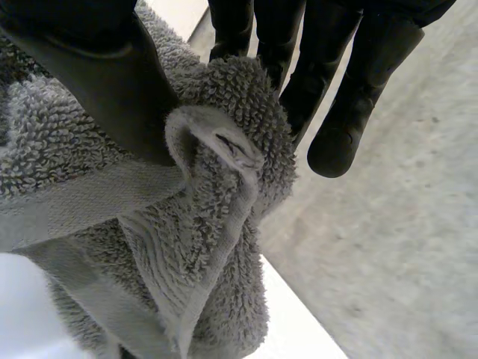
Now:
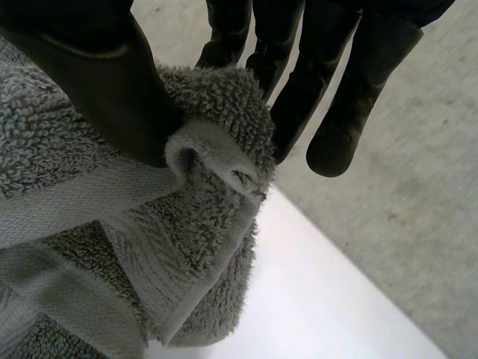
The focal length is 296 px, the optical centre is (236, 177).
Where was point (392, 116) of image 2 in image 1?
[461, 299]
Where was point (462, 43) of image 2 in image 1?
out of view
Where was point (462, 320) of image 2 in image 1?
out of view
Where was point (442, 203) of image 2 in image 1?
out of view
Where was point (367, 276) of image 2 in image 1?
out of view
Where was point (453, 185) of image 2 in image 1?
out of view
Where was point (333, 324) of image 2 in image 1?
out of view
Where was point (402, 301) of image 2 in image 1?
out of view
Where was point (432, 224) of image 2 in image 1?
out of view
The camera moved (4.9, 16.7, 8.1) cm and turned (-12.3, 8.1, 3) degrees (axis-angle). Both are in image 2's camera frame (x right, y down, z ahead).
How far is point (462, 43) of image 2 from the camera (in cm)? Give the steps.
Match in image 1: out of view, so can't triangulate
Depth by eye ~ 41.4 cm
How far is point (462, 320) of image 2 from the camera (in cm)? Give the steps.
Match in image 1: out of view, so can't triangulate
Depth by eye ~ 46.3 cm
